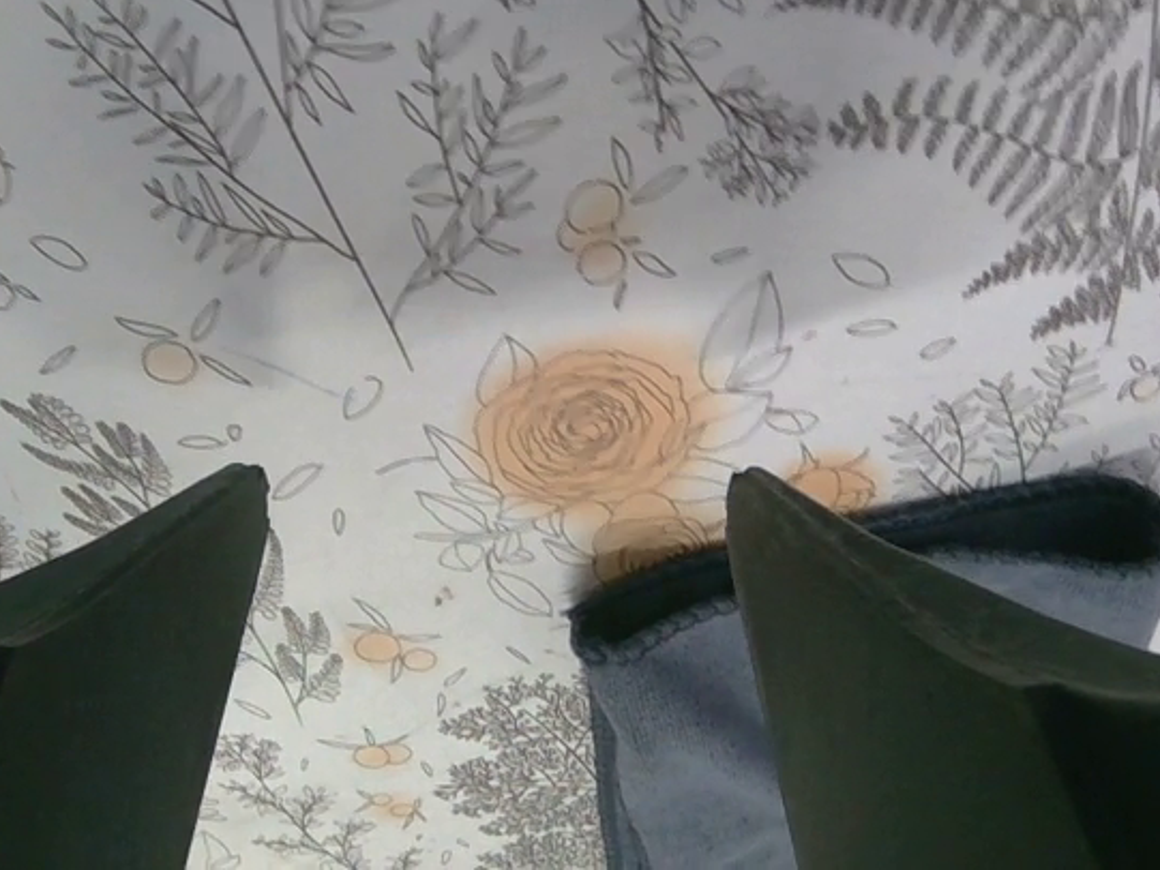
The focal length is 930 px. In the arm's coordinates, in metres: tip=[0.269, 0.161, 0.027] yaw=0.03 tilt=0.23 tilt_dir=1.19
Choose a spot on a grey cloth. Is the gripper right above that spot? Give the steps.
Grey cloth: at (687, 793)
Where the gripper would land: (486, 389)
Error right in the picture ~ 0.047 m
Error up in the picture ~ -0.120 m
Picture right, in the arm's axes = (cos(yaw), sin(yaw)) = (cos(0.03), sin(0.03)) = (1.000, 0.030)
Picture up, in the arm's axes = (-sin(yaw), cos(yaw)) = (-0.030, 1.000)
Move = error right * picture right + error up * picture up = 0.047 * (1.000, 0.030) + (-0.120) * (-0.030, 1.000) = (0.051, -0.119) m
Goal = tip + move = (0.269, 0.161) + (0.051, -0.119) = (0.320, 0.042) m
Distance to move = sqrt(0.051**2 + (-0.119)**2) = 0.129 m
Lined up (within 0.02 m)? 0.129 >= 0.02, so no
